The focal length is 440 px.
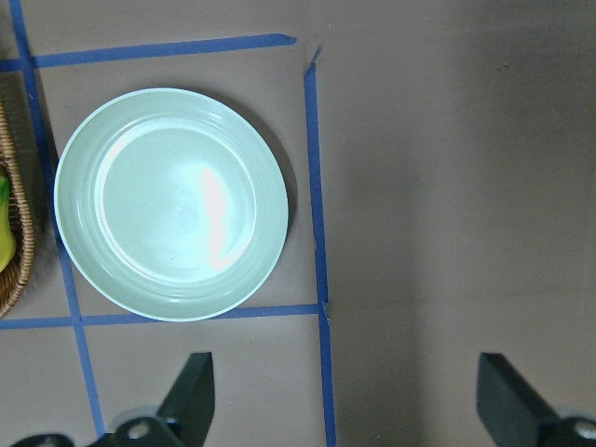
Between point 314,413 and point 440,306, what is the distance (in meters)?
0.17

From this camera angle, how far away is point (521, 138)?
0.37 meters

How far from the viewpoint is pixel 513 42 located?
1.147 feet

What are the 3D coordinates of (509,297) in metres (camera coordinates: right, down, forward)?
(0.189, 0.069, 0.404)

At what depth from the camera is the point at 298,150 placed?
378 millimetres

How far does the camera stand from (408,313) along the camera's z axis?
1.349ft

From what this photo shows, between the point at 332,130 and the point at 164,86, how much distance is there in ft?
0.48

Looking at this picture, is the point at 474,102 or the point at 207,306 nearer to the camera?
the point at 474,102

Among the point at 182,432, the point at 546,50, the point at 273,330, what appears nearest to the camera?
the point at 182,432

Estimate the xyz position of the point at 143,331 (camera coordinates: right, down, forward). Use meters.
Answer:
(-0.159, 0.107, 0.427)

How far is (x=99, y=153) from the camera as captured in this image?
37.2cm

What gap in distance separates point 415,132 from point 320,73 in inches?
3.72

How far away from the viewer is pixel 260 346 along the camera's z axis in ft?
1.40

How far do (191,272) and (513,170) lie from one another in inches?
11.79

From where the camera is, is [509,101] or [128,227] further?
[128,227]

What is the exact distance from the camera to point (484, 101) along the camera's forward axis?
1.187 feet

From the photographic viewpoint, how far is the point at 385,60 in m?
0.36

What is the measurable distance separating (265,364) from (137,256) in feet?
0.53

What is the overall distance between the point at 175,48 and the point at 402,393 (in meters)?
0.38

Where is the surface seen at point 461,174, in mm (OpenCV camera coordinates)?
(135, -42, 377)

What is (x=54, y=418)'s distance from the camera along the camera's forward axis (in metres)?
0.46

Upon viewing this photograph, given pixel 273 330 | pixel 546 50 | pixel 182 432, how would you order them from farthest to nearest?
pixel 273 330, pixel 546 50, pixel 182 432

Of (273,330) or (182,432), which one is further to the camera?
(273,330)
